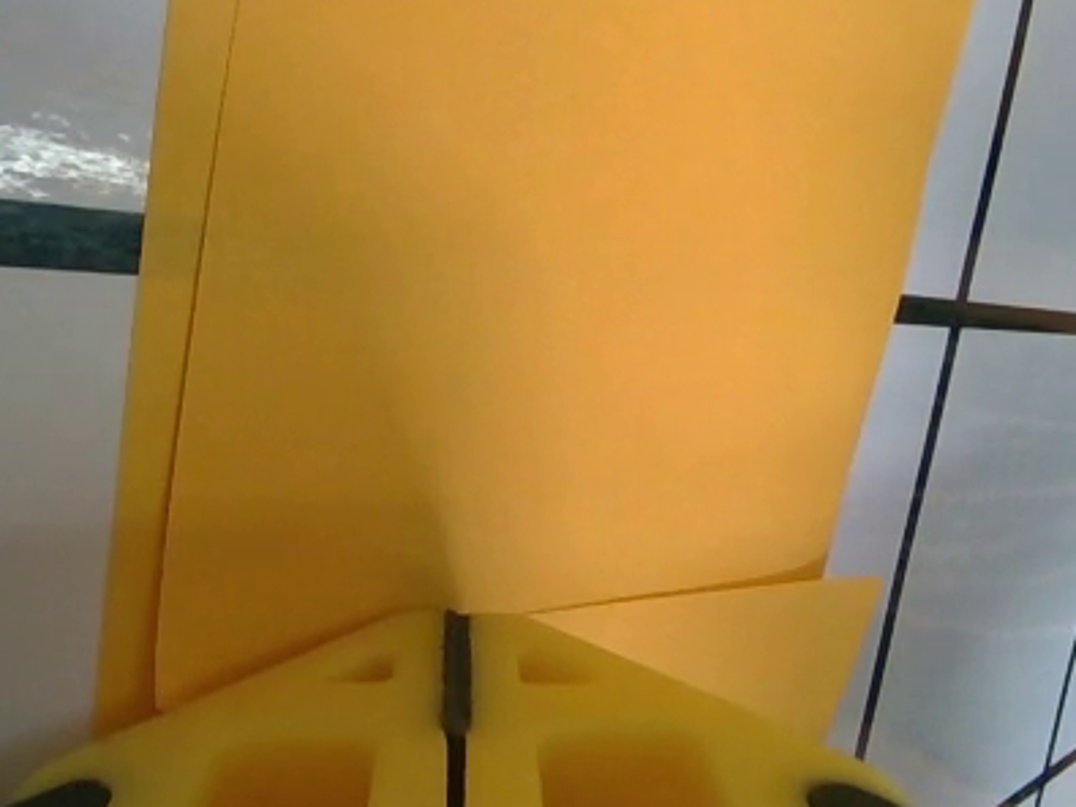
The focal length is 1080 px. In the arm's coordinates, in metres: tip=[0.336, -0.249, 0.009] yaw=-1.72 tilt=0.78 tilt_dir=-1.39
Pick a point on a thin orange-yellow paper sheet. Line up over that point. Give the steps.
Thin orange-yellow paper sheet: pixel (584, 102)
Spot straight below the gripper: (441, 653)
Error right in the picture ~ 0.016 m
Error up in the picture ~ 0.048 m
Picture right, in the arm's axes = (cos(yaw), sin(yaw)) = (cos(-1.72), sin(-1.72)) = (-0.149, -0.989)
Picture up, in the arm's axes = (-sin(yaw), cos(yaw)) = (0.989, -0.149)
Move = error right * picture right + error up * picture up = 0.016 * (-0.149, -0.989) + 0.048 * (0.989, -0.149) = (0.045, -0.023) m
Goal = tip + move = (0.336, -0.249) + (0.045, -0.023) = (0.381, -0.272) m
Distance to move = sqrt(0.045**2 + (-0.023)**2) = 0.051 m
Already lined up (within 0.02 m)? 0.051 >= 0.02, so no
